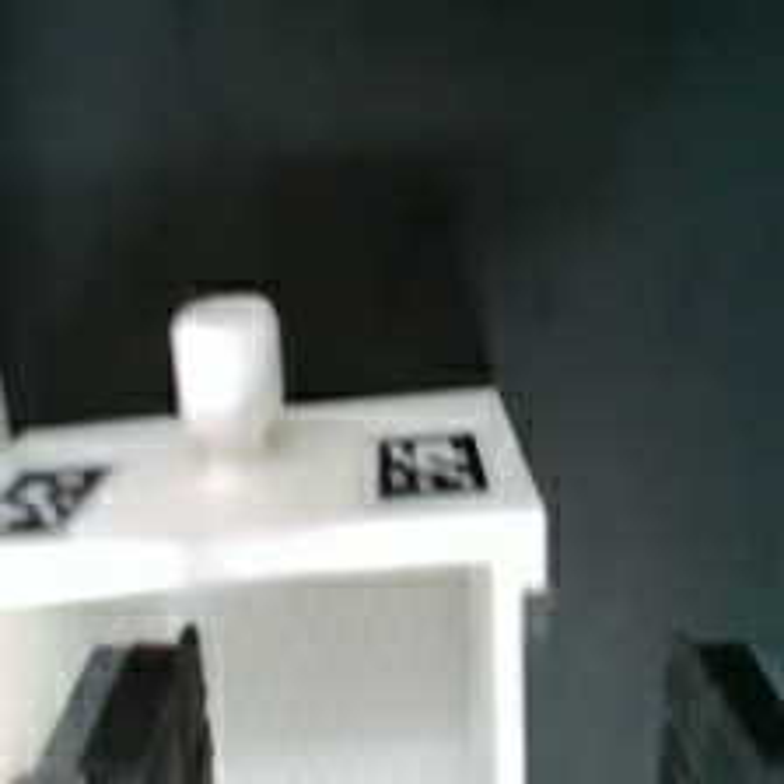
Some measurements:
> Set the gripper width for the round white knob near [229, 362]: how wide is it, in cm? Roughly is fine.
2 cm
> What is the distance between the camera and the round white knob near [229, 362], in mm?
99 mm
